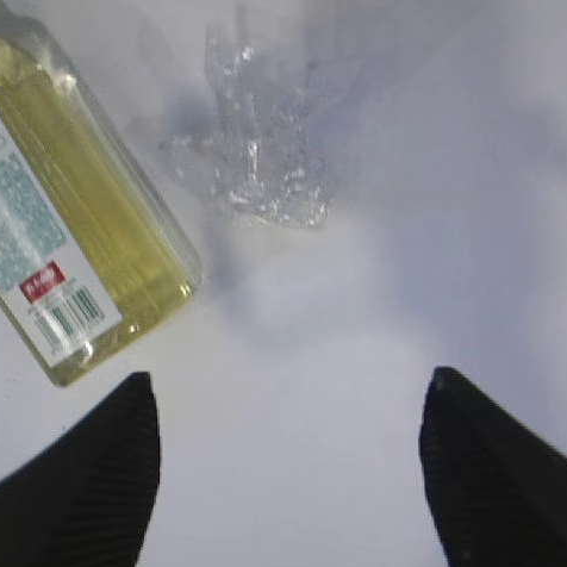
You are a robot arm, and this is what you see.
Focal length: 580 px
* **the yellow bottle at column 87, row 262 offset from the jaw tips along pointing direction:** 10.4 cm
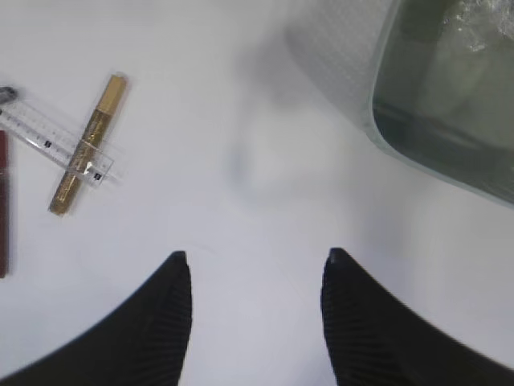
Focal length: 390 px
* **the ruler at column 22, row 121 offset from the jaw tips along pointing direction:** 24.2 cm
